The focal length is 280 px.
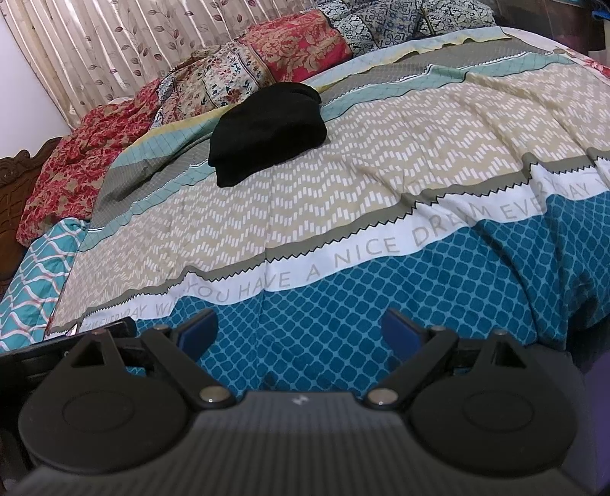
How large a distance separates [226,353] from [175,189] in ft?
1.31

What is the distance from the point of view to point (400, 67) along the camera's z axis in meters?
0.41

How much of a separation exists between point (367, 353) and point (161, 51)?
1342mm

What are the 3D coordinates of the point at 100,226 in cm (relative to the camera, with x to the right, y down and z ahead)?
(-58.1, -6.4, 66.6)

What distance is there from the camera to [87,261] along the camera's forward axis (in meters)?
0.54

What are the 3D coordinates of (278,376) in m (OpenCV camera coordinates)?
(-0.017, 0.084, 0.175)

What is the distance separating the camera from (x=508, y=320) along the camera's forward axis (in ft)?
0.43

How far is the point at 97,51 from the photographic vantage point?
78.3cm

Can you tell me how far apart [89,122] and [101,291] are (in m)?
0.91

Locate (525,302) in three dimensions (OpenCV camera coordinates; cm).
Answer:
(13.2, 3.2, 12.9)

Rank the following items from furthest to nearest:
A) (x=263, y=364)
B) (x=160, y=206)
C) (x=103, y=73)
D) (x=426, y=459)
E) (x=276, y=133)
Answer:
(x=103, y=73), (x=160, y=206), (x=276, y=133), (x=263, y=364), (x=426, y=459)

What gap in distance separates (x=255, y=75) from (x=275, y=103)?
0.28 meters

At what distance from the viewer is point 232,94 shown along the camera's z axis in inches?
23.44

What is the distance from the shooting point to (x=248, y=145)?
0.38 metres

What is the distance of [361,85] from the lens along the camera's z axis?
41.6 centimetres

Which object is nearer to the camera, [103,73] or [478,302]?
[478,302]

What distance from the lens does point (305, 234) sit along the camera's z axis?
24.6 cm

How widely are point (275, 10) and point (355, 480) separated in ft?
4.56

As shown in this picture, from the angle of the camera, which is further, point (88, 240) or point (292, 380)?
point (88, 240)

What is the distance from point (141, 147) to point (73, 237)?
350 millimetres

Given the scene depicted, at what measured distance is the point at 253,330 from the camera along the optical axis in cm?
20.7

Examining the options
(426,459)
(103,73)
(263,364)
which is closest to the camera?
(426,459)

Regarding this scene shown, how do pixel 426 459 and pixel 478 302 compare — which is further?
pixel 478 302
